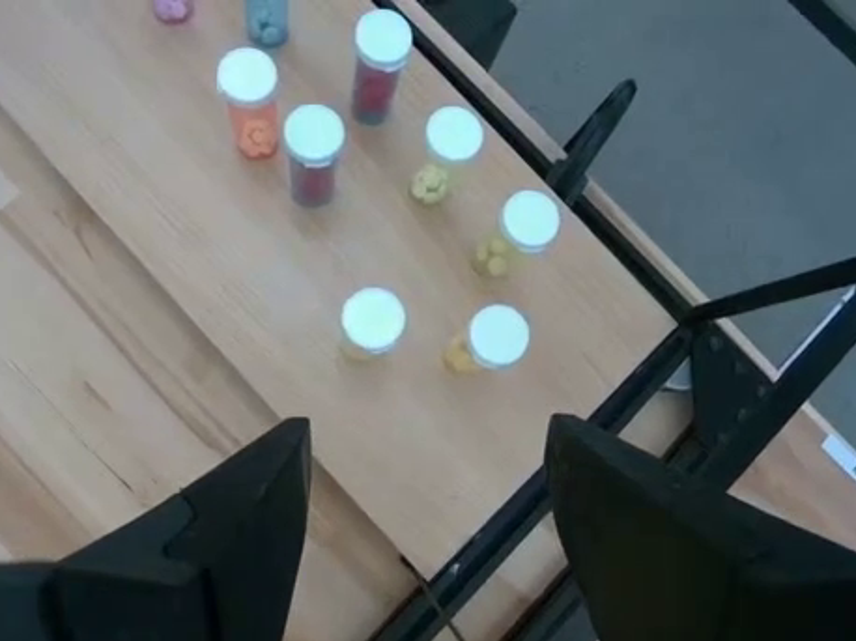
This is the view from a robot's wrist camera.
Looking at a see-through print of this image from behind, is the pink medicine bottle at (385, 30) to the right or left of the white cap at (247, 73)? left
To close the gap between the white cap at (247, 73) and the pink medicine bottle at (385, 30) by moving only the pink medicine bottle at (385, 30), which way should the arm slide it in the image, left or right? left
